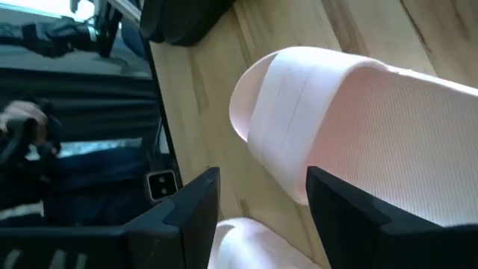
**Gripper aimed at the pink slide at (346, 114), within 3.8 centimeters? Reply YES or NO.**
NO

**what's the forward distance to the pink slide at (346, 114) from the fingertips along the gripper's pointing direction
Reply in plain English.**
The forward offset of the pink slide at (346, 114) from the gripper's fingertips along the gripper's pointing direction is 2.2 inches.

